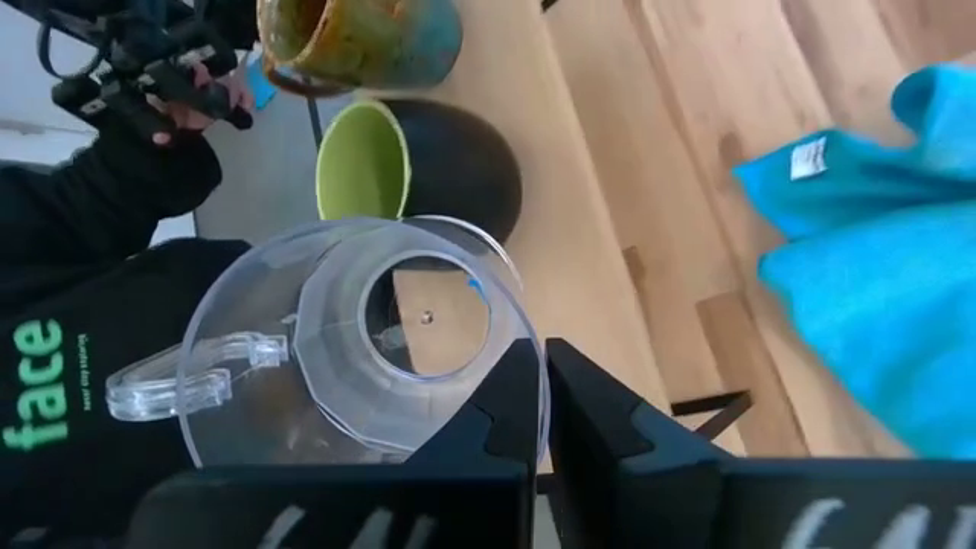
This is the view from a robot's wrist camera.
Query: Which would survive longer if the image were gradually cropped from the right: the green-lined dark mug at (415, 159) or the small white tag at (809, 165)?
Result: the green-lined dark mug
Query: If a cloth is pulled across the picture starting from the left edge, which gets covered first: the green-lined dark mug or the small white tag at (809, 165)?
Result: the green-lined dark mug
